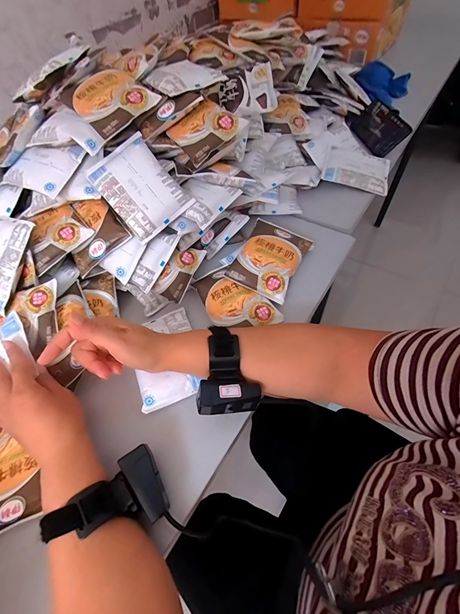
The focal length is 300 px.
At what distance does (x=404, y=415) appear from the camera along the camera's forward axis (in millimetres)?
285

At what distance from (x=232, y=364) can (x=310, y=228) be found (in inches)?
13.40

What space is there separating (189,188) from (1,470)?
42.8cm

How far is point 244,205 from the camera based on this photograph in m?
0.513

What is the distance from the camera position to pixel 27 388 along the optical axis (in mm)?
320

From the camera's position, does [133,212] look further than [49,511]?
Yes

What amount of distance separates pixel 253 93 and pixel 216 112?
0.437 feet

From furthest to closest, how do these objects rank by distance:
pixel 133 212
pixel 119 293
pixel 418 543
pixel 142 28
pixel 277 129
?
pixel 142 28 → pixel 277 129 → pixel 119 293 → pixel 133 212 → pixel 418 543

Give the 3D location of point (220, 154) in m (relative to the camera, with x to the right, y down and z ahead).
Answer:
(-0.014, -0.233, 0.455)

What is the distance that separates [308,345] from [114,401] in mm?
268

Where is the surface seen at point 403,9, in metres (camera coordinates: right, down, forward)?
(0.567, -0.970, 0.972)

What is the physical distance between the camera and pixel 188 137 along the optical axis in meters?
0.422

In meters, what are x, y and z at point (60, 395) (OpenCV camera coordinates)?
(-0.191, 0.099, 0.336)

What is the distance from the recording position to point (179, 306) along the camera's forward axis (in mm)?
465

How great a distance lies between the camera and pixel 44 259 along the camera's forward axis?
1.369 ft

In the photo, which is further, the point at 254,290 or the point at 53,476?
the point at 254,290

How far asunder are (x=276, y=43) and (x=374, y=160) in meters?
0.294

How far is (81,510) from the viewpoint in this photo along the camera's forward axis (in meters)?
0.264

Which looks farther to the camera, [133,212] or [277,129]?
[277,129]

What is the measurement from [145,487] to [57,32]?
98.5cm

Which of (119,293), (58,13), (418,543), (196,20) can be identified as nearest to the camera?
(418,543)

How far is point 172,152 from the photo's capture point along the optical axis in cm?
45.8

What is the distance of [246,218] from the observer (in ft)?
1.676
